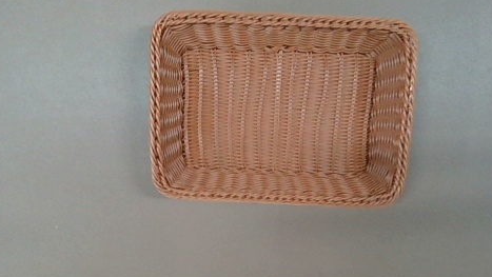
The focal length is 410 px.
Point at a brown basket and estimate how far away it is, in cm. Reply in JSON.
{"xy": [277, 107], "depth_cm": 59.9}
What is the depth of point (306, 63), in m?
0.59
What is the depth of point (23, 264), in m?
0.66
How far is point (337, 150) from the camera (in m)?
0.61
